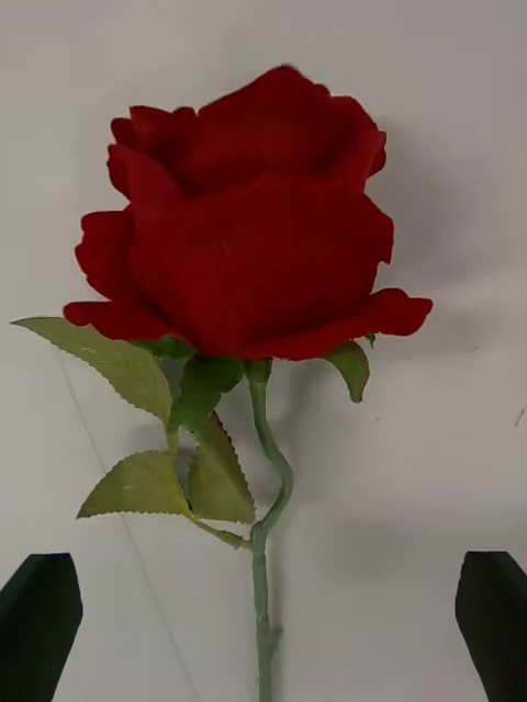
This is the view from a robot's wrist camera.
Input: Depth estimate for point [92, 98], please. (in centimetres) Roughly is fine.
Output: ~15 centimetres
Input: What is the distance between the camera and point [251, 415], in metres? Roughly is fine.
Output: ~0.16 metres
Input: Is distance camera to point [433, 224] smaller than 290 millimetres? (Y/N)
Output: Y
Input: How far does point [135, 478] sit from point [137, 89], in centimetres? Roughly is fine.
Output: ~14 centimetres
